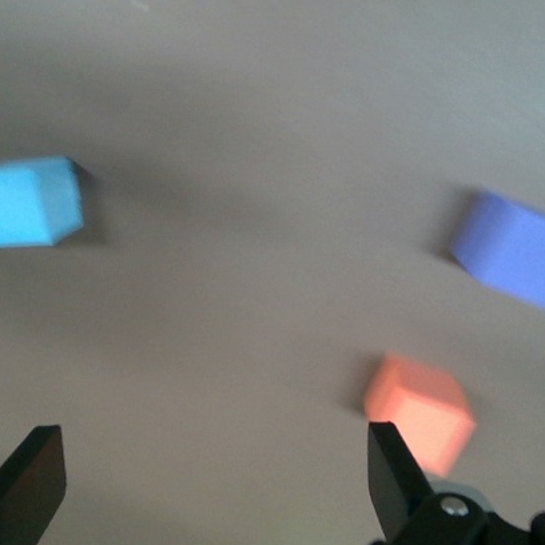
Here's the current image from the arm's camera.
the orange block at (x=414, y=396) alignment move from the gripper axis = 0.145 metres right, 0.090 metres down
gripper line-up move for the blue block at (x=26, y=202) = 0.159 metres left, 0.065 metres up
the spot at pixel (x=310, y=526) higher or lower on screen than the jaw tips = lower
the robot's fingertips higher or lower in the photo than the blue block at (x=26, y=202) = lower
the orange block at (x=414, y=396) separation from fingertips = 0.295 metres
